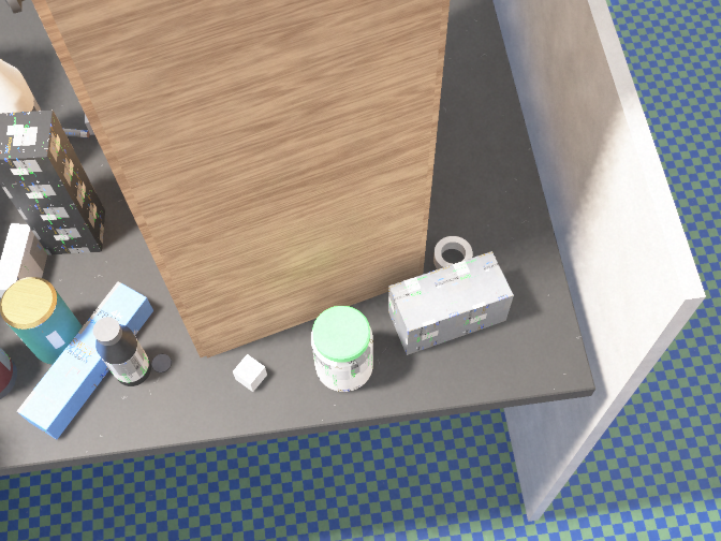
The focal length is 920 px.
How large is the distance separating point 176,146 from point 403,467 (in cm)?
121.1

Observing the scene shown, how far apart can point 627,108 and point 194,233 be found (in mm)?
471

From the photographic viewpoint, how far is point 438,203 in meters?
1.246

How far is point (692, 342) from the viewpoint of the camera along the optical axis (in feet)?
6.412

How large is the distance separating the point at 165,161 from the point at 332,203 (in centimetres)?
21.5

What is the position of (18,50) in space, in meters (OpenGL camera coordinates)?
(-0.512, 0.329, -1.377)

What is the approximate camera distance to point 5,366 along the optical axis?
110.9 centimetres

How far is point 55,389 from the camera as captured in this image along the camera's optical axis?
109.2 centimetres

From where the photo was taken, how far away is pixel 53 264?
1214 millimetres

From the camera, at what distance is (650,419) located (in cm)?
188.1

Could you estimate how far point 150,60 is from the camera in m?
0.670

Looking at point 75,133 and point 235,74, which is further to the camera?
point 75,133

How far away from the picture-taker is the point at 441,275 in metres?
1.112

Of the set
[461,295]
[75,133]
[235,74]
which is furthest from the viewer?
[75,133]

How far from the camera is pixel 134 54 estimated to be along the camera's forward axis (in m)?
0.659

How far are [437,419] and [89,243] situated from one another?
3.030ft

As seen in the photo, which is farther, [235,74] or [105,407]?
[105,407]

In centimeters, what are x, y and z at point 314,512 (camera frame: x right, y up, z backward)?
(-8.9, -47.4, -180.7)

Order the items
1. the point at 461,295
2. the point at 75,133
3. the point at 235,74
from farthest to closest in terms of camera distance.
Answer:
the point at 75,133, the point at 461,295, the point at 235,74

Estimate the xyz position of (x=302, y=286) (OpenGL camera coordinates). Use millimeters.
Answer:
(-68, -18, -1079)

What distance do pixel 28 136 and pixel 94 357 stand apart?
0.272 metres

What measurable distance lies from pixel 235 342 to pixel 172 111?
1.541 ft
